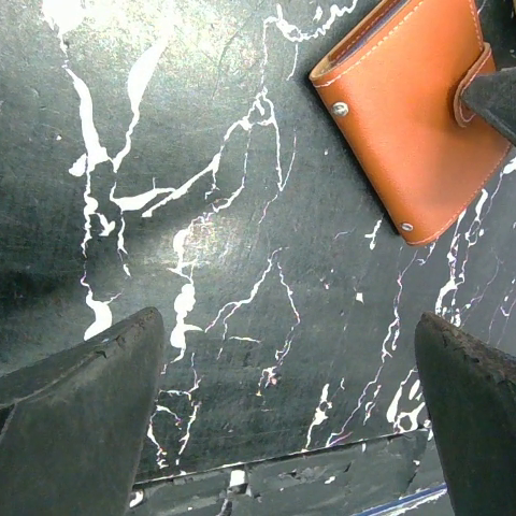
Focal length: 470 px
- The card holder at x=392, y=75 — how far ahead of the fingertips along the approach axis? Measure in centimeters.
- 9.3 cm
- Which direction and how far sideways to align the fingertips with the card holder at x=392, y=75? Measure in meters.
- 0.041 m to the right
